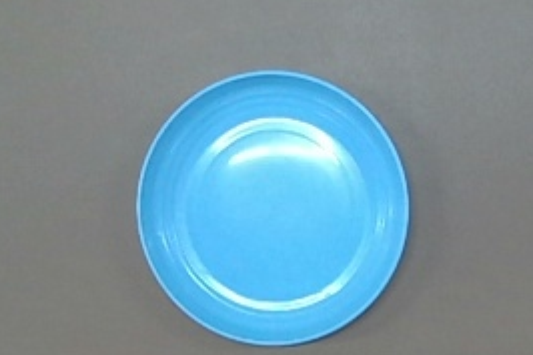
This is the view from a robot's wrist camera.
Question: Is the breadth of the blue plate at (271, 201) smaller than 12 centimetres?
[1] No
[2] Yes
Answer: 1

